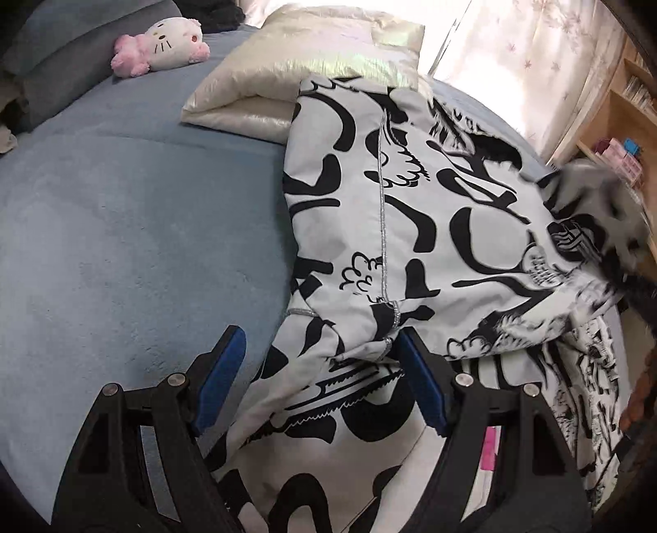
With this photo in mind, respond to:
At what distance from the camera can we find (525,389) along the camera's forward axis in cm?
6.1

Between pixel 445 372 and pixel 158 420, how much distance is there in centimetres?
9.6

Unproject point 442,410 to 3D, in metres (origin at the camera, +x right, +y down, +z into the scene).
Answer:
(0.037, 0.045, 0.064)

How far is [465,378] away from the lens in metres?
0.07

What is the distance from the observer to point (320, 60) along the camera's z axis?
0.701 ft

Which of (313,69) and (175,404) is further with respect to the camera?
(313,69)

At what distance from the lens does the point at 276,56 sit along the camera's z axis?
212 mm

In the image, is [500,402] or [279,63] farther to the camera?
[279,63]

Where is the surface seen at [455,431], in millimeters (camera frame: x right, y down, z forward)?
(36, 45, 52)

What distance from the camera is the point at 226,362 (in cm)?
8.8

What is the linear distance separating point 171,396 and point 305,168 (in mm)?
148

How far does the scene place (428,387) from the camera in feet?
0.25

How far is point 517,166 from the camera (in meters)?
0.45

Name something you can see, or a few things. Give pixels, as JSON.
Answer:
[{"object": "black-and-white garment", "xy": [431, 230]}, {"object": "blue bed", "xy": [123, 230]}]

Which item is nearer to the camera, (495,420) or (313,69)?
(495,420)

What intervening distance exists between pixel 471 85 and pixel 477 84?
0.04 metres

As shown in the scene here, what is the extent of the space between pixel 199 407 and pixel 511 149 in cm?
70.1

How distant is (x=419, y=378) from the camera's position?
85 millimetres
